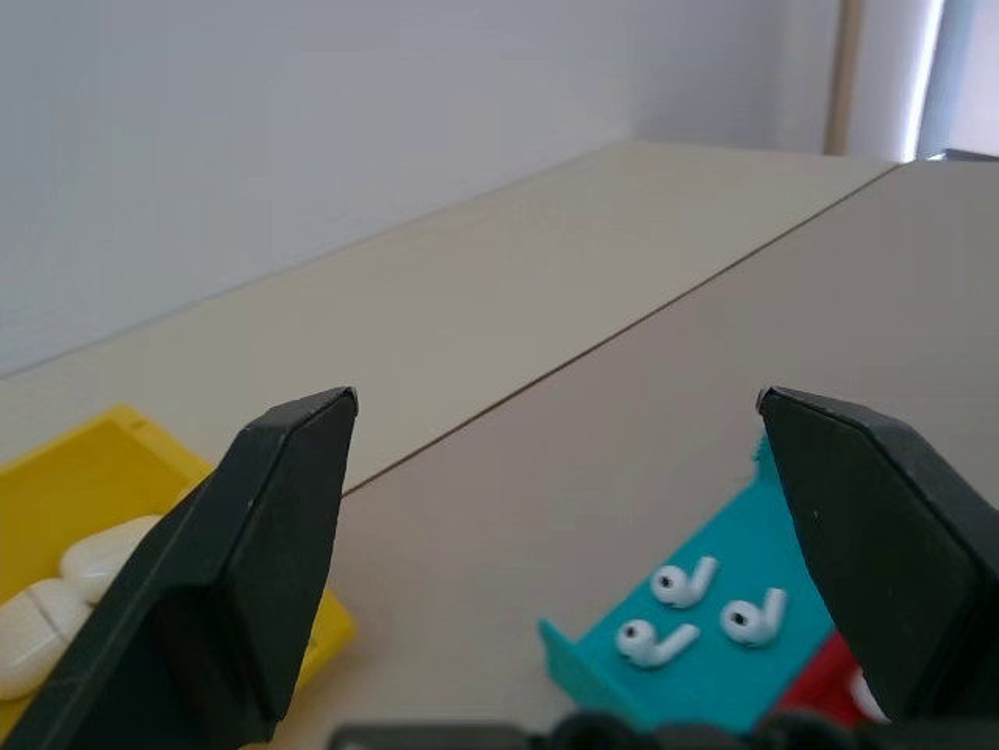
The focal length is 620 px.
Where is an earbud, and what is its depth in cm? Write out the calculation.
Location: (671, 586)
Edges: (653, 592), (711, 578)
Size in pixels = √((711 − 653)² + (592 − 578)²) = 60 px
True size ≈ 2.5 cm
Depth = focal length × true size ÷ size in pixels = 620 × 2.5 ÷ 60 = 25.8 cm
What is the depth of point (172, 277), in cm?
59.6
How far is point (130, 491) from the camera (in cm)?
30.7
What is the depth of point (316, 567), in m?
0.081
